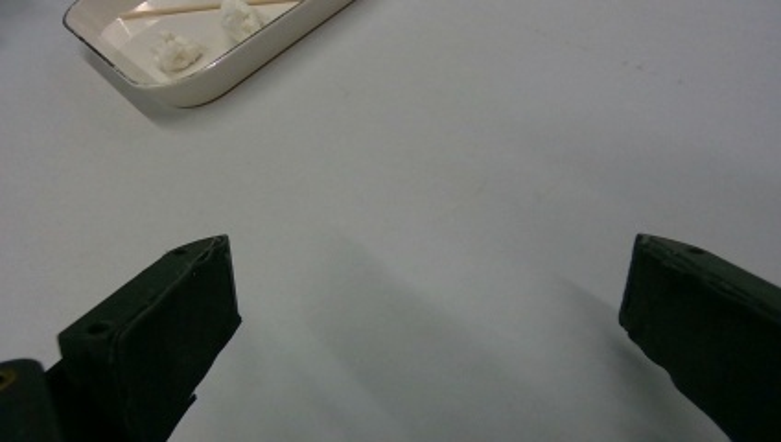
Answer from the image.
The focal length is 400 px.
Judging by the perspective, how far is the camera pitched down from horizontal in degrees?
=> 55
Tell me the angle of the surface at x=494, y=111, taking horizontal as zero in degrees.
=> 0
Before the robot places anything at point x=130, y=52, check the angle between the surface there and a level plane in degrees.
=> 3
